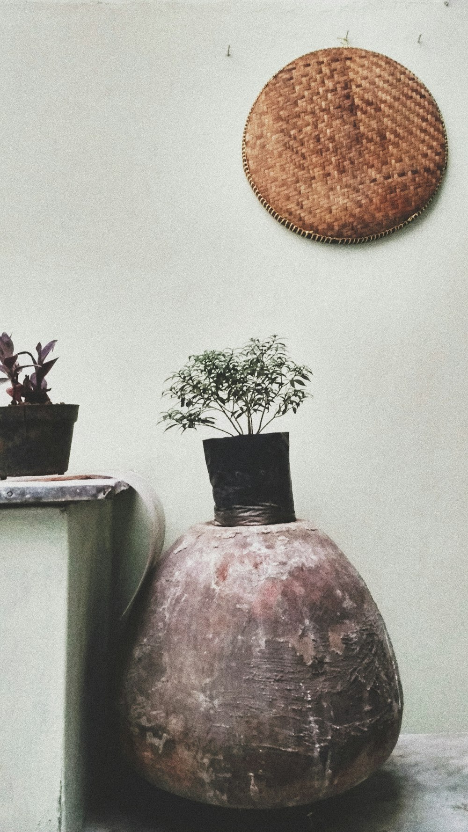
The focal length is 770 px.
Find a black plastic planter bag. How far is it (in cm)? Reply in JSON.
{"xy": [251, 479], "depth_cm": 156.6}
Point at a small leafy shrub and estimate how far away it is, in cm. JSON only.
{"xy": [237, 389], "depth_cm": 159.2}
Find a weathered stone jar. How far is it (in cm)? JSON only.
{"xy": [259, 669], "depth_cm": 138.8}
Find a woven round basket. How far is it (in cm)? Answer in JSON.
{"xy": [344, 146], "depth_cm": 194.2}
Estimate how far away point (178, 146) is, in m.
1.961
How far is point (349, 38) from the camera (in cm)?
200.4
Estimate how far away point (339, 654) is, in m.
1.424
